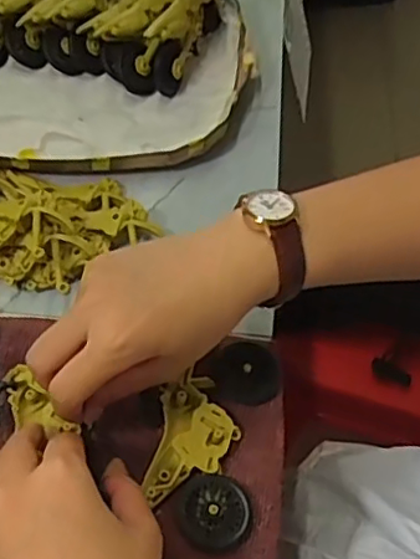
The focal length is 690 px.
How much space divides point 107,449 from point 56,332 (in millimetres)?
85

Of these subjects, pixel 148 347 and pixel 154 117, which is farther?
pixel 154 117

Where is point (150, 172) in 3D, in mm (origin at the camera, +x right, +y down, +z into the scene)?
(-43, -75, 503)

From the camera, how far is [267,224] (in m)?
0.337

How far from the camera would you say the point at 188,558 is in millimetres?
328

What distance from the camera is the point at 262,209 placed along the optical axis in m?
0.345

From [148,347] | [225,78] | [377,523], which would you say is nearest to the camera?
[148,347]

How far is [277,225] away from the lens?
1.108 ft

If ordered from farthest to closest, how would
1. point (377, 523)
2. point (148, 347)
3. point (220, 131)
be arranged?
point (220, 131)
point (377, 523)
point (148, 347)

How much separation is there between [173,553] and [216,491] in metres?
0.041

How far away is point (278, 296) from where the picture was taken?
35.2 cm

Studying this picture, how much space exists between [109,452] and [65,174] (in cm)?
21.2

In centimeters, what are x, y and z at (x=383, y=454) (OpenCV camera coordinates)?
(13.0, 13.2, 52.8)

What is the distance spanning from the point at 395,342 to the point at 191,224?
0.354m

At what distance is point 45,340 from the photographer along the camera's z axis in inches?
13.01

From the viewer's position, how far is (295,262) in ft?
1.134

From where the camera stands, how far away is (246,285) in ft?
1.113

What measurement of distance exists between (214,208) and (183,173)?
0.036m

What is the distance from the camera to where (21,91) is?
1.801 feet

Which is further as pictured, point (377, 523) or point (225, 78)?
point (225, 78)

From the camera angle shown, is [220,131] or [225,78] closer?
[220,131]

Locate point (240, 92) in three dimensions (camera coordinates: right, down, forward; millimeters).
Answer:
(21, -137, 540)
